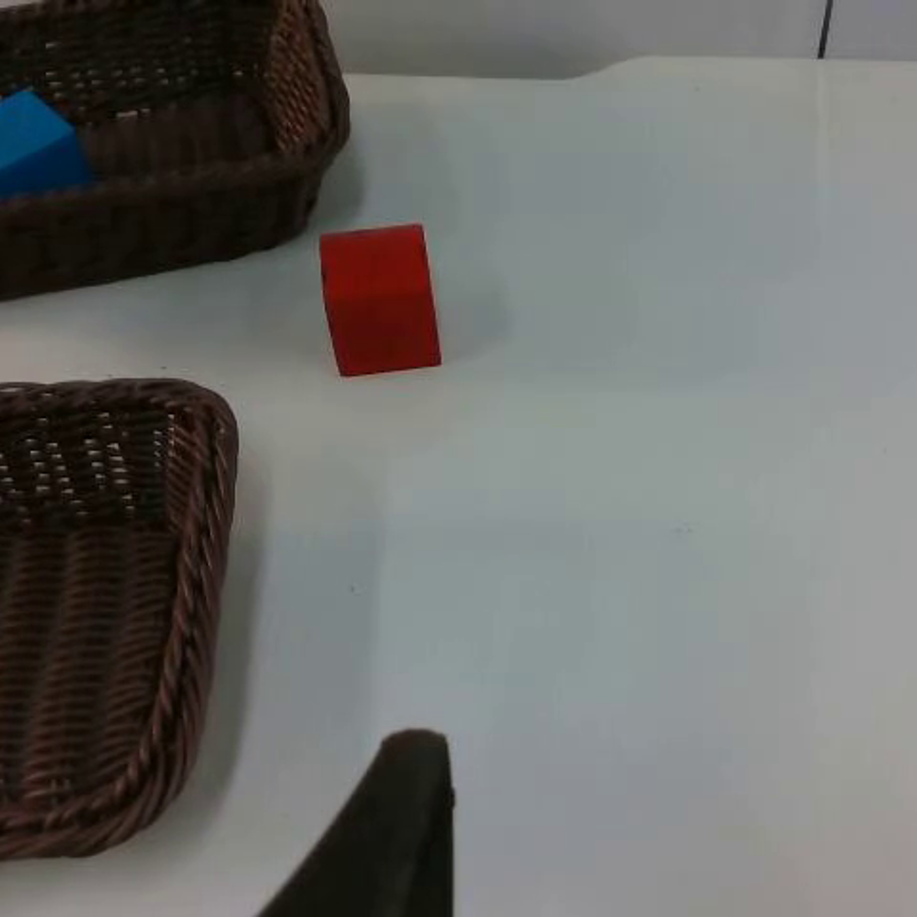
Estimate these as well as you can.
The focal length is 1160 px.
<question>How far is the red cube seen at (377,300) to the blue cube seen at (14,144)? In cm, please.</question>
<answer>20.6 cm.</answer>
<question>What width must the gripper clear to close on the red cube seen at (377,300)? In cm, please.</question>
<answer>4.8 cm.</answer>
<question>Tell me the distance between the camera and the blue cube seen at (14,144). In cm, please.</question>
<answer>57.4 cm.</answer>
